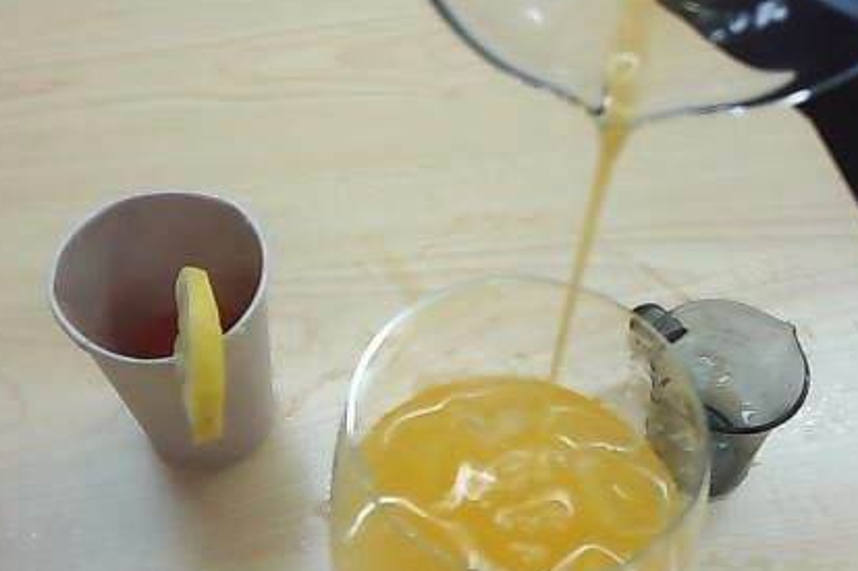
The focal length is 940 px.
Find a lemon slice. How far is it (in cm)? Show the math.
Location: (198, 347)
Opposite edges: (194, 268), (204, 440)
Apparent size = √((204 - 194)² + (440 - 268)²) = 172 px
Real size ≈ 5.2 cm
Distance from the camera = focal length · real size / apparent size = 940 · 5.2 / 172 = 28.4 cm
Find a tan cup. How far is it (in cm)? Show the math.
Location: (119, 260)
Opposite edges: (155, 194), (166, 460)
Apparent size = √((166 - 155)² + (460 - 194)²) = 266 px
Real size ≈ 10.3 cm
Distance from the camera = focal length · real size / apparent size = 940 · 10.3 / 266 = 36.4 cm
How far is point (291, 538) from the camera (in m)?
0.36
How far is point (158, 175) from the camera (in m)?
0.47
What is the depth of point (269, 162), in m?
0.47
